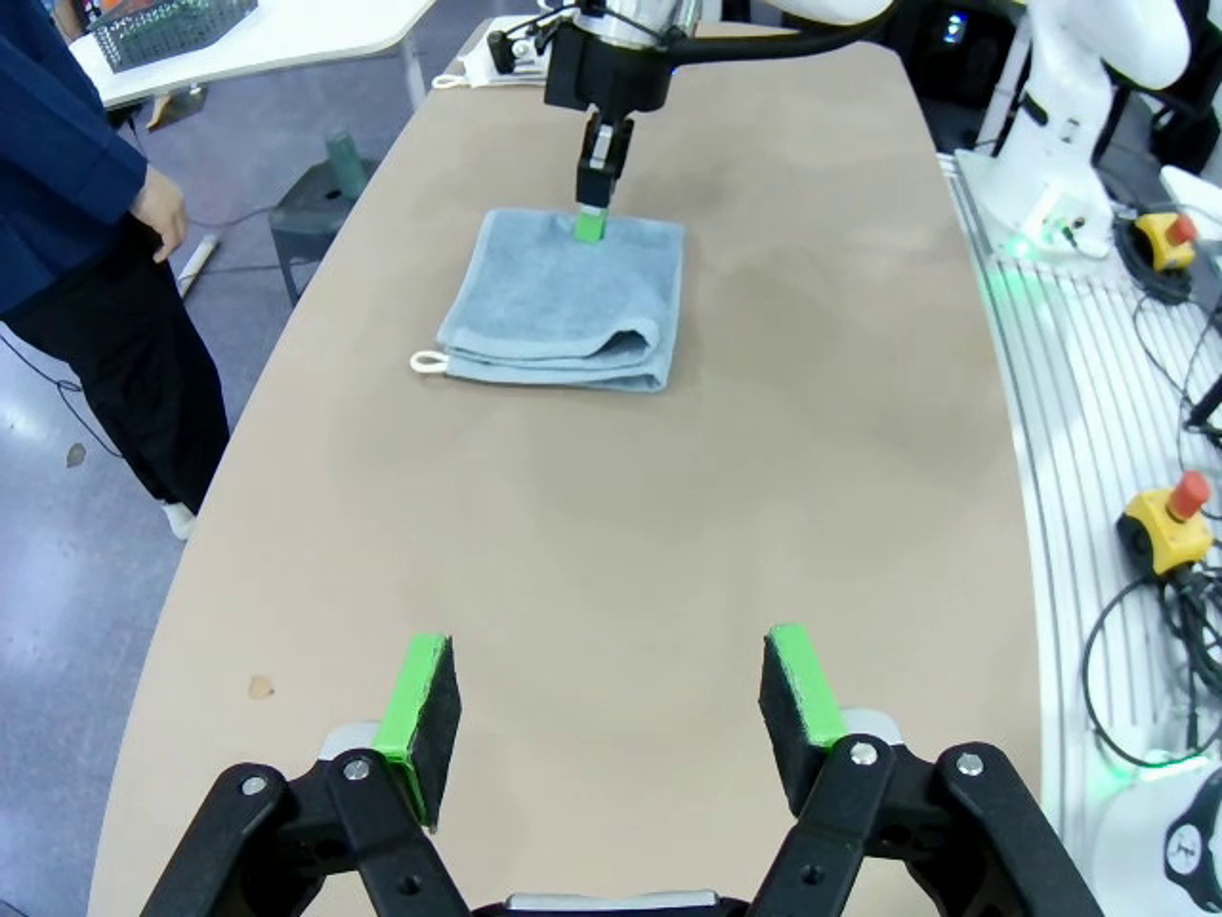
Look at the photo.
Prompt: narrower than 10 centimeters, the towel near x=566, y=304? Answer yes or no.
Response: No

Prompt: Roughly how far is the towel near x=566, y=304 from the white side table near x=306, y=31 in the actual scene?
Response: My estimate is 85.7 centimeters.

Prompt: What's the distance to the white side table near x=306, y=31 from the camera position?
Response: Its depth is about 91.9 centimeters.

